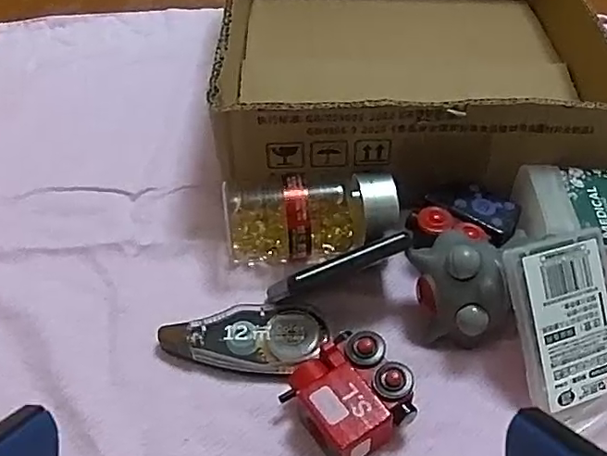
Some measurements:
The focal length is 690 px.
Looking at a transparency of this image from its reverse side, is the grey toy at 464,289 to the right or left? left
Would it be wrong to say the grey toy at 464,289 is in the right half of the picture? no
